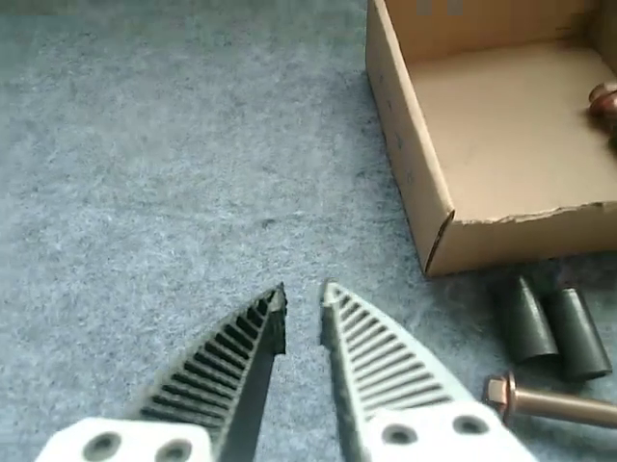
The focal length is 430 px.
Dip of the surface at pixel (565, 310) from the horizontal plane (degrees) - 14 deg
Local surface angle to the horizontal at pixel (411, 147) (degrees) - 89 deg
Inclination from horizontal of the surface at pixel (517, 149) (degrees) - 0 deg
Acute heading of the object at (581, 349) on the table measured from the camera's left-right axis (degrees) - 86 deg
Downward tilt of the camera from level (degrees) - 59 deg
